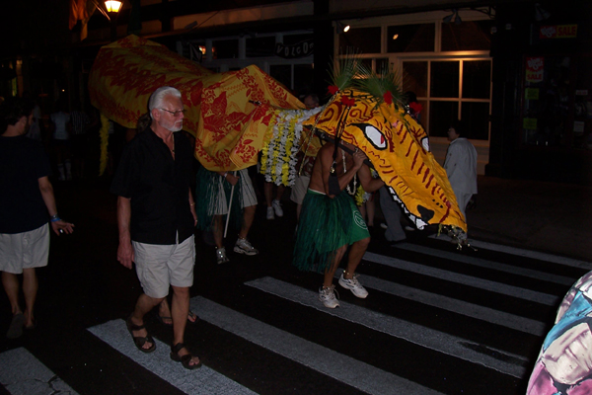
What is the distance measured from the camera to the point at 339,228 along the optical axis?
544cm

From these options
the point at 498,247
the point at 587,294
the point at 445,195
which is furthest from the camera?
the point at 498,247

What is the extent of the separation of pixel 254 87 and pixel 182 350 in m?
3.31

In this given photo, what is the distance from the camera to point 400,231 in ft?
27.1

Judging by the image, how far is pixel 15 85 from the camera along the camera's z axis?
34406 millimetres

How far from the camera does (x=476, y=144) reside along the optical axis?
1355cm

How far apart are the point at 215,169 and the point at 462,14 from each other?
9.17 metres

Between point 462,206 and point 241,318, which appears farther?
point 462,206

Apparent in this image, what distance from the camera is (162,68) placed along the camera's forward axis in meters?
7.85

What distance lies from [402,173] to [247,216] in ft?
8.80

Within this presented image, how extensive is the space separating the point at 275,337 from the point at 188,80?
3.55m

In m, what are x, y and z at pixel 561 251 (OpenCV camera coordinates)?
(3.75, 0.76, 7.88)

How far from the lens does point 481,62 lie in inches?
522

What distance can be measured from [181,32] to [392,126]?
14898 mm

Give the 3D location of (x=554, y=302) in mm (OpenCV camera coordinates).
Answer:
(2689, 1095, 5832)

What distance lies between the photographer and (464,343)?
4844 millimetres

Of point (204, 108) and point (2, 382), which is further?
point (204, 108)

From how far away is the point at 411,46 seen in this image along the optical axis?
1441cm

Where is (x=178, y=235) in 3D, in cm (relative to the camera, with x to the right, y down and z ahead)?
(-89, 29, 421)

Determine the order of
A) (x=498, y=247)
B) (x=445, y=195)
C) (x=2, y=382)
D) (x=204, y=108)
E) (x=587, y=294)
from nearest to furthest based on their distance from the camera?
(x=587, y=294), (x=2, y=382), (x=445, y=195), (x=204, y=108), (x=498, y=247)

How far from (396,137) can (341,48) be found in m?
11.0

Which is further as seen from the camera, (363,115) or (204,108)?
(204,108)

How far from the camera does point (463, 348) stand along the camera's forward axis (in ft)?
15.6
